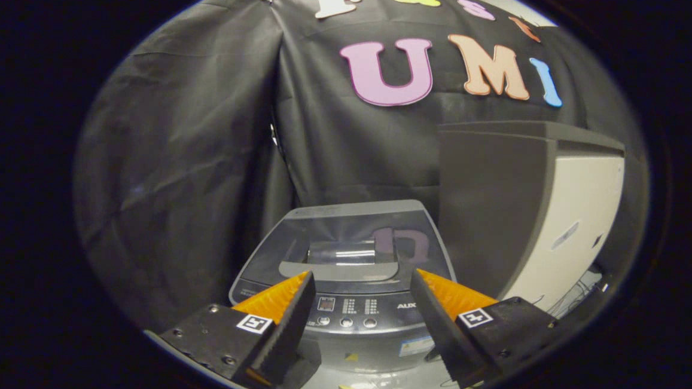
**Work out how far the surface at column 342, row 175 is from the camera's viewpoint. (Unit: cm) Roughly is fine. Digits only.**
64

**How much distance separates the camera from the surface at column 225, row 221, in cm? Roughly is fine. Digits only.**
47

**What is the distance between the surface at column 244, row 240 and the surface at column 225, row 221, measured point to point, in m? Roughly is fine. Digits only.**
0.10

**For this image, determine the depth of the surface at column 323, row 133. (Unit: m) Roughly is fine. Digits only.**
0.60

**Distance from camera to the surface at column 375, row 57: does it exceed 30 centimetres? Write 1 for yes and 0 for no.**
1

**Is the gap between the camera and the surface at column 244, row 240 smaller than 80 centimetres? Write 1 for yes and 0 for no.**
1

